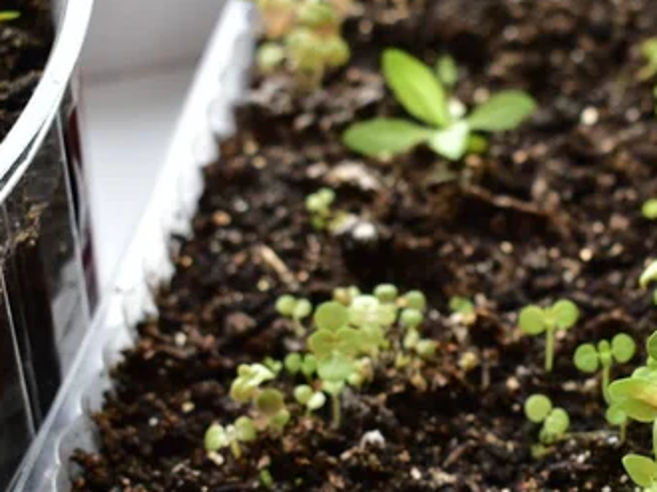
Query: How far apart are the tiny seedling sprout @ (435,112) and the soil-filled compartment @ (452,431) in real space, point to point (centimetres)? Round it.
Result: 7 cm
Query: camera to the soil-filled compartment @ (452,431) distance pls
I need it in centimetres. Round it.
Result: 39 cm
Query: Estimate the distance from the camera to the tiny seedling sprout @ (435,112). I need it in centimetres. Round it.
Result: 43 cm
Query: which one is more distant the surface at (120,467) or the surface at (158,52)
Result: the surface at (158,52)
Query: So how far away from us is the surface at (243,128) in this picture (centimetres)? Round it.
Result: 44 cm
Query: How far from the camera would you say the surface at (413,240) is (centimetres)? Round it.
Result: 41 cm
